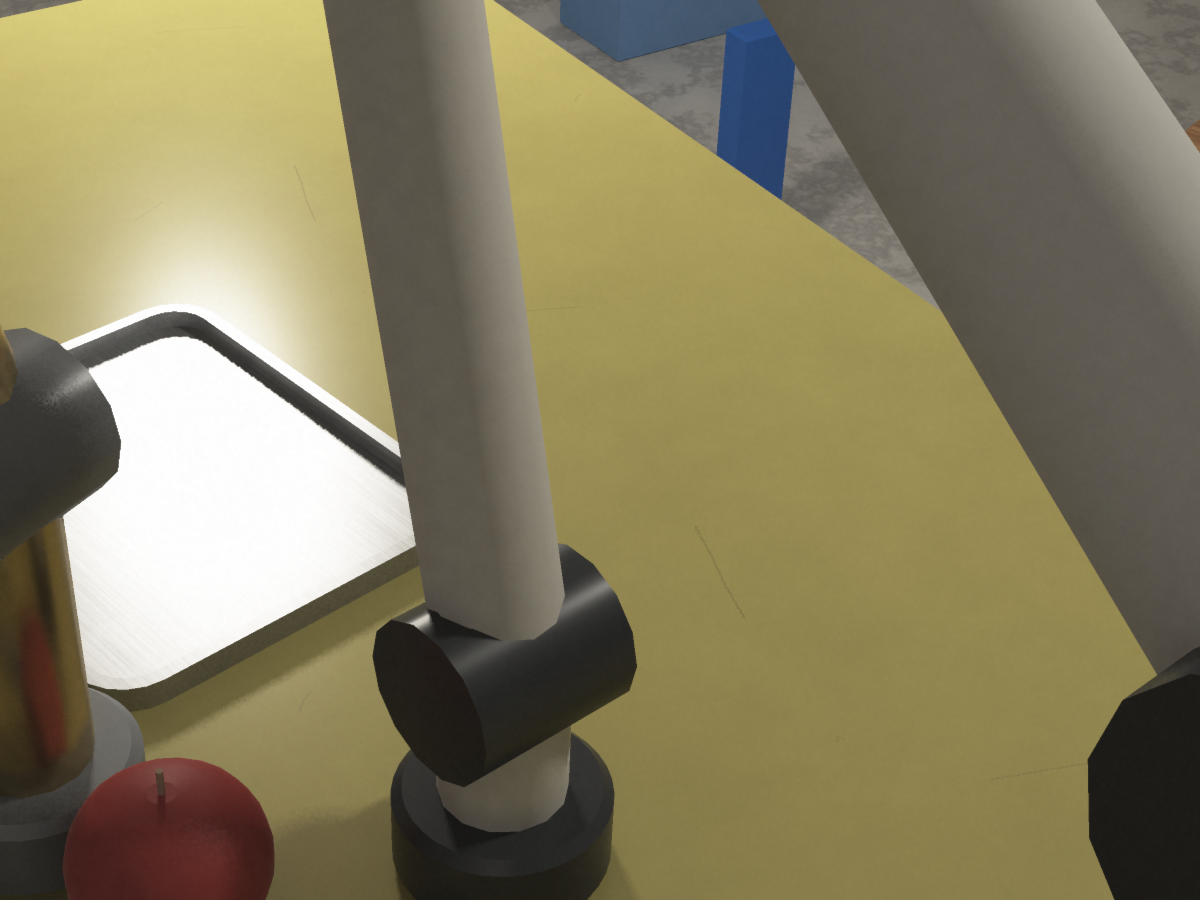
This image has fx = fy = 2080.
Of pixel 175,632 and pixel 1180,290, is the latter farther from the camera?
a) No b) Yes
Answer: a
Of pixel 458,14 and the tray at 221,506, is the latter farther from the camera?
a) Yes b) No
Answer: a
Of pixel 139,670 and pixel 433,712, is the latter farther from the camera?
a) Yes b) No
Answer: b
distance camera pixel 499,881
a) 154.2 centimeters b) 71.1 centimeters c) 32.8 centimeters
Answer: b
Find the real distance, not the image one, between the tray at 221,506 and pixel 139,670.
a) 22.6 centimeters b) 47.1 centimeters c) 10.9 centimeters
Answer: c
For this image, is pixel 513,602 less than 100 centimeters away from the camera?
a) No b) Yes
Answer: b
